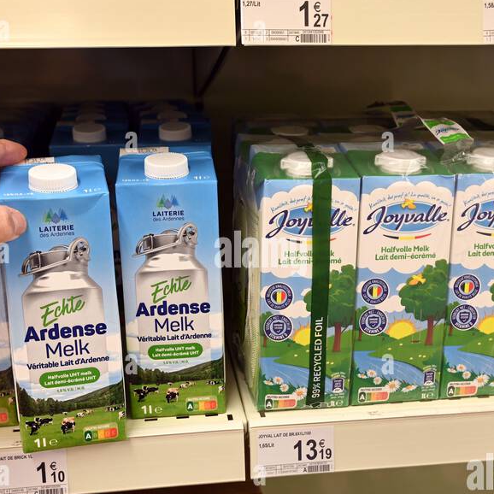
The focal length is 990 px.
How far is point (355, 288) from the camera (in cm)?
78.1
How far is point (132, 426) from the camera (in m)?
0.784
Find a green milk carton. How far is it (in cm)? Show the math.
Location: (298, 277)
Edge pixels: (296, 408), (301, 150)
Size in pixels = sqrt((301 - 296)**2 + (408 - 150)**2) = 258 px
True size ~ 20.0 cm
Distance = focal length * true size / size in pixels = 990 * 20.0 / 258 = 76.7 cm
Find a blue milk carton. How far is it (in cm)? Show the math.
Location: (64, 303)
Edge pixels: (55, 159), (73, 446)
Size in pixels = sqrt((73 - 55)**2 + (446 - 159)**2) = 288 px
True size ~ 21.1 cm
Distance = focal length * true size / size in pixels = 990 * 21.1 / 288 = 72.5 cm
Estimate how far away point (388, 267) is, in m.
0.779
